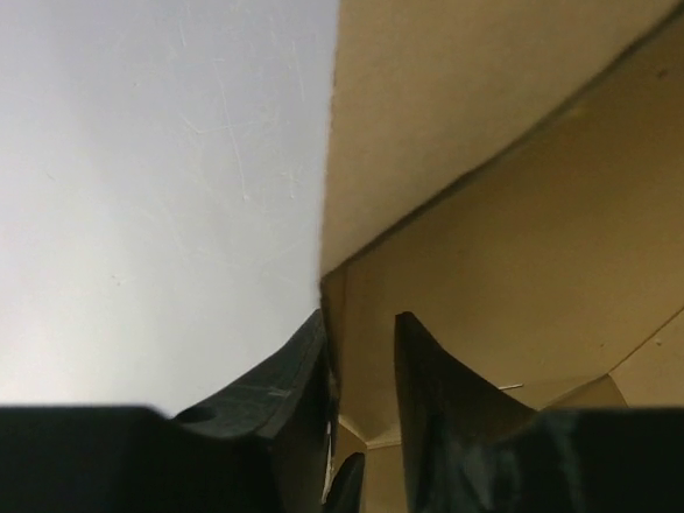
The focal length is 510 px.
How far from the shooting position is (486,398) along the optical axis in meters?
0.081

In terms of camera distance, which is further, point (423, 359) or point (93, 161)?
point (93, 161)

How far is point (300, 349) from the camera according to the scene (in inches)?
4.27

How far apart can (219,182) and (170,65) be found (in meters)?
0.156

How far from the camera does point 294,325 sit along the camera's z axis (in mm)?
799

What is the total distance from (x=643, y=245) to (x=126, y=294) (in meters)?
0.675

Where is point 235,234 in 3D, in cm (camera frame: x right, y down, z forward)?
(-14.9, -3.1, 72.5)

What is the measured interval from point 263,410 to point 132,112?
2.127 ft

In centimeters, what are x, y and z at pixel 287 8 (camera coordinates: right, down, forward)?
(-6.8, -31.0, 63.1)

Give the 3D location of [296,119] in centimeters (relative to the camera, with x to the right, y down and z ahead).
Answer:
(-6.0, -18.5, 68.3)

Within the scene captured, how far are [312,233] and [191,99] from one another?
0.801 feet

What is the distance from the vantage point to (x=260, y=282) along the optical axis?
0.760m

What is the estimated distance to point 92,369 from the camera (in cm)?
75.5

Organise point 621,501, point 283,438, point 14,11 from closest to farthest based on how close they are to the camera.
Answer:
point 621,501 < point 283,438 < point 14,11

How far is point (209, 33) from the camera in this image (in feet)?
2.045

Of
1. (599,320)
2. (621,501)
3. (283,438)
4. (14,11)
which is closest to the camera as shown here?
(621,501)

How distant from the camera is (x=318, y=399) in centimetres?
11.2

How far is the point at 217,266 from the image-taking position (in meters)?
0.737

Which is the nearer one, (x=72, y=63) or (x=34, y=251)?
(x=72, y=63)

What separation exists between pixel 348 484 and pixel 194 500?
18.4cm

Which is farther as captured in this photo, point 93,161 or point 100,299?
point 100,299

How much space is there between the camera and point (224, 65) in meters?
0.641

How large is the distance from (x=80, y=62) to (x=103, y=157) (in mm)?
114
